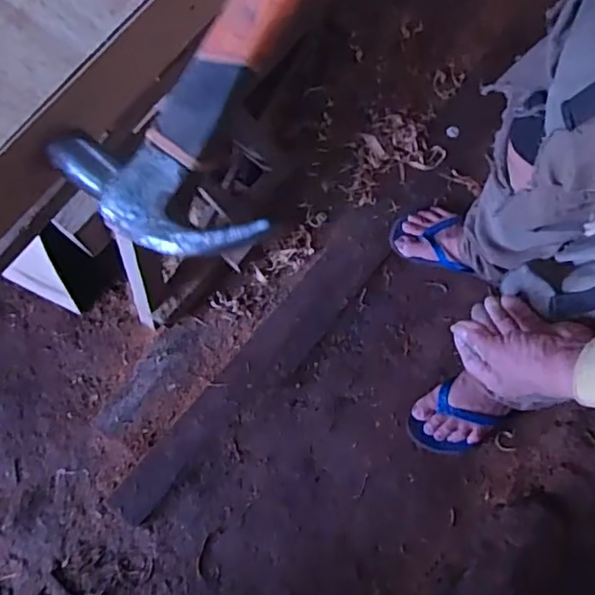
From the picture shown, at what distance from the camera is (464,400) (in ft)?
3.28

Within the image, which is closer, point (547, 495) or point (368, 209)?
point (547, 495)

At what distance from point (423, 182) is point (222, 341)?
1.647 ft

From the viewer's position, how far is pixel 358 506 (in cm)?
100.9

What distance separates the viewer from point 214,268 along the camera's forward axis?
1142mm

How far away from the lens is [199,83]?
0.960 feet

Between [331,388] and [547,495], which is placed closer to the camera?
[547,495]

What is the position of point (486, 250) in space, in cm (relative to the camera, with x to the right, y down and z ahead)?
(32.2, -7.9, 101.3)

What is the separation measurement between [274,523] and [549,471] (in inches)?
18.16

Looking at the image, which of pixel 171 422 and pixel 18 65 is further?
pixel 171 422

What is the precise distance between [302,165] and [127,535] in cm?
76.3

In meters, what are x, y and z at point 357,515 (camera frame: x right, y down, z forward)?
(0.102, 0.370, 1.005)

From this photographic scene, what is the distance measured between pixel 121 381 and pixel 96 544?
30.0 centimetres

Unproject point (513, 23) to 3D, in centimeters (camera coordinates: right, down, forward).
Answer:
(45.6, -57.8, 125.1)

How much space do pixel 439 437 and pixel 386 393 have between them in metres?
0.12

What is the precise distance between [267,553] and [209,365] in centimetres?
34.6

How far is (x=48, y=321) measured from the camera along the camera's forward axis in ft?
4.06

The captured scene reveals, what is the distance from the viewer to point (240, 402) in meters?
1.08

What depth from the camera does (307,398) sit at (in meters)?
1.09

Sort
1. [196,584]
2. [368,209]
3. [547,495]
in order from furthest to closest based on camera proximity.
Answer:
[368,209]
[196,584]
[547,495]

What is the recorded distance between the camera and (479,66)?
4.061ft

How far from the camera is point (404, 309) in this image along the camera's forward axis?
1.12 meters

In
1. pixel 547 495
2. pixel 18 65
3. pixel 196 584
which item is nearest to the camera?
pixel 18 65
